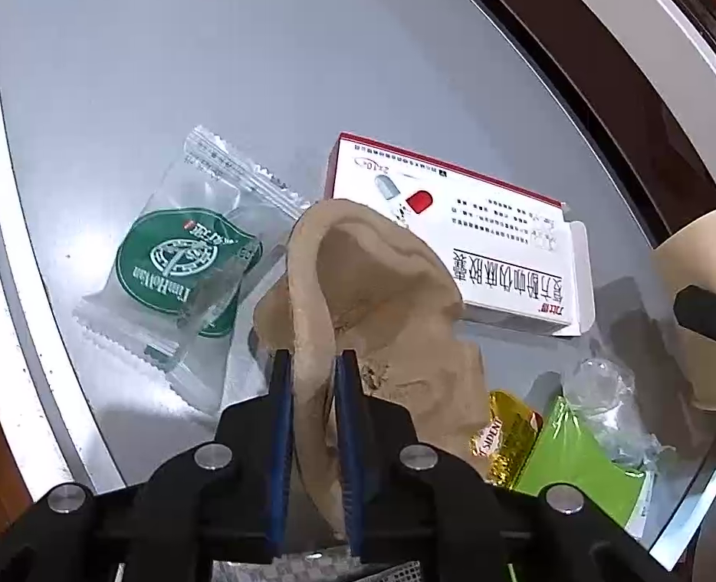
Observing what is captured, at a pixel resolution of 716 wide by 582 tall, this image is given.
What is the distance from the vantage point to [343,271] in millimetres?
148

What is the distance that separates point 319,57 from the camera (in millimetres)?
242

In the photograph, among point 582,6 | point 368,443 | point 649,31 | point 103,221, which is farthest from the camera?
point 582,6

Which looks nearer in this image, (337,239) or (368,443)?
(368,443)

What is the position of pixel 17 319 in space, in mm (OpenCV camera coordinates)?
(-122, 13, 138)

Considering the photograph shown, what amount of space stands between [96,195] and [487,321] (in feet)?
0.609

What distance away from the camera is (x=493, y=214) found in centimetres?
21.6

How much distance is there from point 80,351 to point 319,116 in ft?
0.520

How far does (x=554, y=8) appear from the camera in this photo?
0.266 meters

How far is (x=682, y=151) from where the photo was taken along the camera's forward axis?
0.238 meters

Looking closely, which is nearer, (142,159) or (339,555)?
(339,555)

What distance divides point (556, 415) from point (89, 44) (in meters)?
0.290

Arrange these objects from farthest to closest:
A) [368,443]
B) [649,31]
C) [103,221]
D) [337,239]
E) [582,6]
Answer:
[582,6]
[649,31]
[103,221]
[337,239]
[368,443]

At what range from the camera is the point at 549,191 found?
10.60 inches

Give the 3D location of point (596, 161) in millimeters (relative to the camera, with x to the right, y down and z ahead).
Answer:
(175, -90, 301)

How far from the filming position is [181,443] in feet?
0.518

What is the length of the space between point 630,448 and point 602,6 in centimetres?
25.5

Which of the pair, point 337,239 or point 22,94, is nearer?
point 337,239

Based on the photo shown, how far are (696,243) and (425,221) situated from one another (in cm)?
13.3

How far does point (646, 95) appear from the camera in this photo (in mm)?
242

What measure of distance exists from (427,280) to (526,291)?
6.8 centimetres

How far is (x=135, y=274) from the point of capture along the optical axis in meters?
0.141

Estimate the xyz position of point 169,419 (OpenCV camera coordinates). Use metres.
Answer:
(-0.068, 0.049, 0.159)
